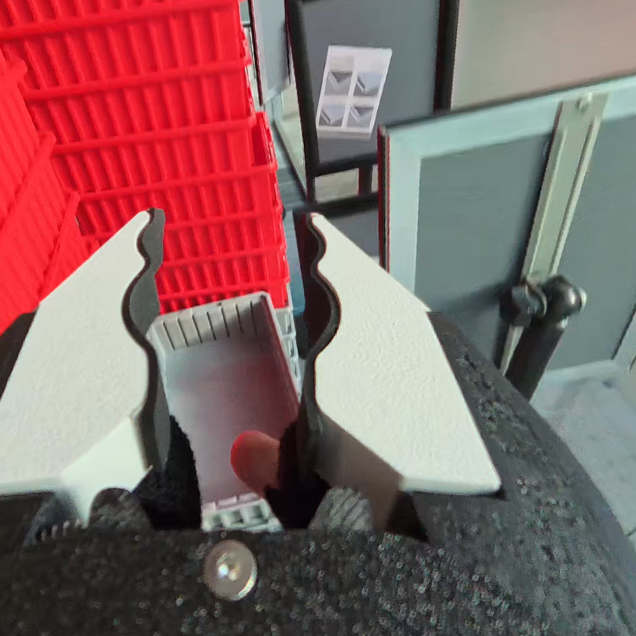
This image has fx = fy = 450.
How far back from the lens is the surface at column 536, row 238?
36.6 centimetres.
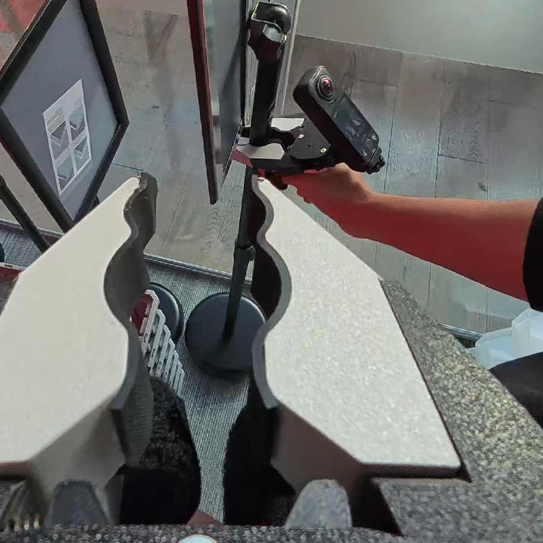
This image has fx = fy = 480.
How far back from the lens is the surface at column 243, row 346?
136.4 centimetres.
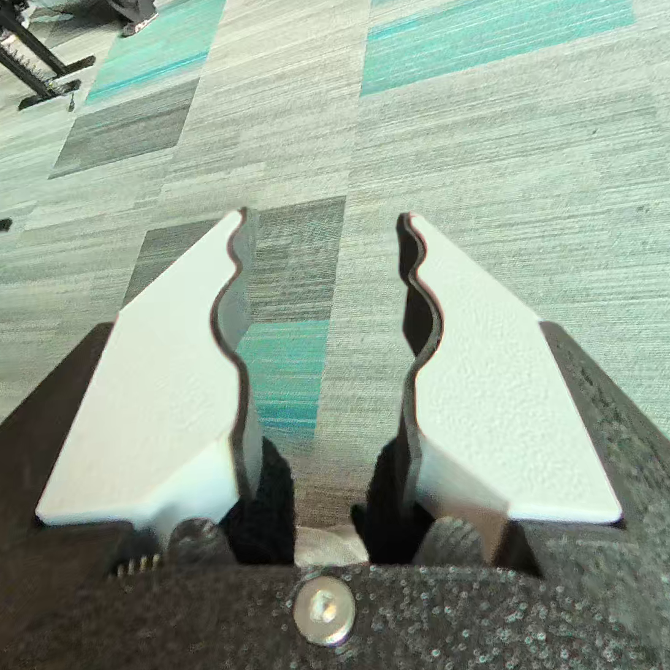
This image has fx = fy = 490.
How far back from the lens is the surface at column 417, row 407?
7.8 centimetres.
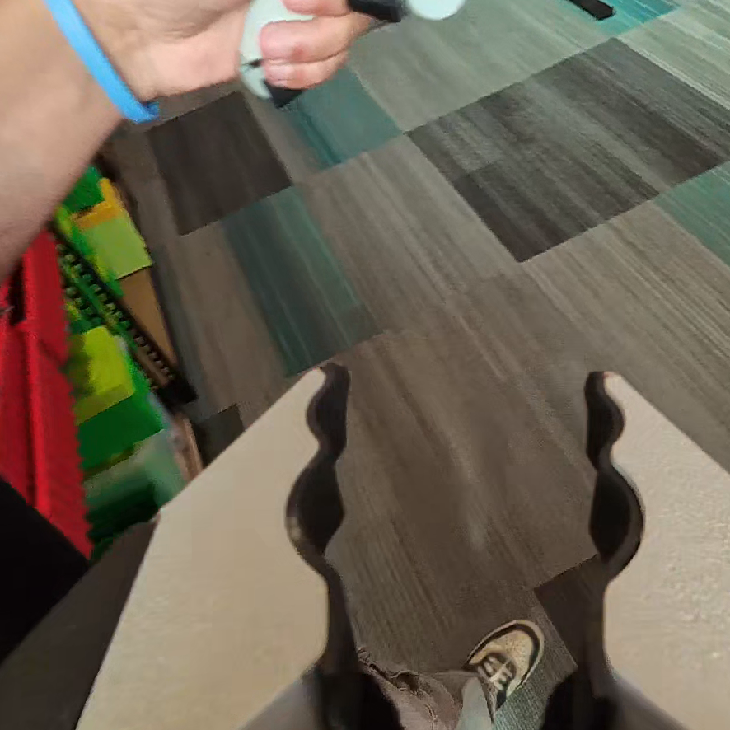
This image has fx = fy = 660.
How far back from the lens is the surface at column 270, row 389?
198.0 centimetres.
